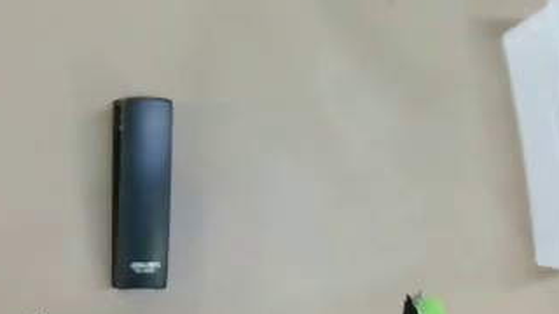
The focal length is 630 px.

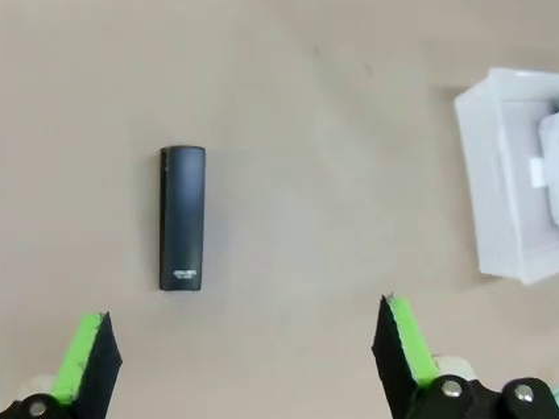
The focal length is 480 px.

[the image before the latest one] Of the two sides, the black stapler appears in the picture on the left.
